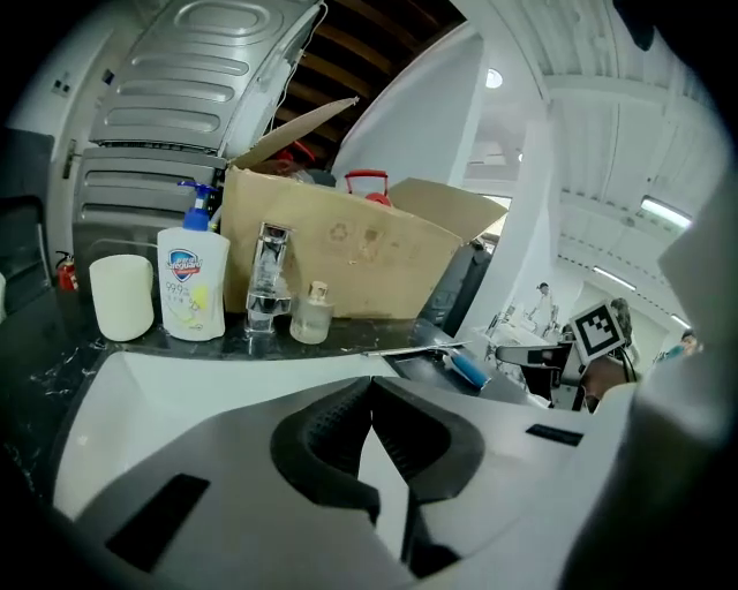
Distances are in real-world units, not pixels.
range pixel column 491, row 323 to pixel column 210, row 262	125.7 cm
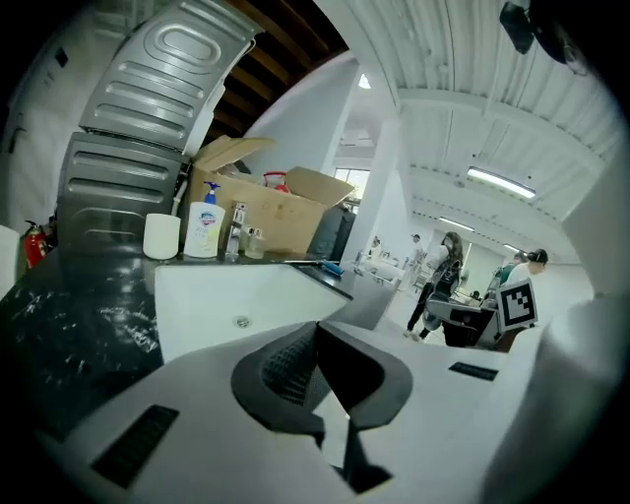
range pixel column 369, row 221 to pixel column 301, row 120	131.7 cm
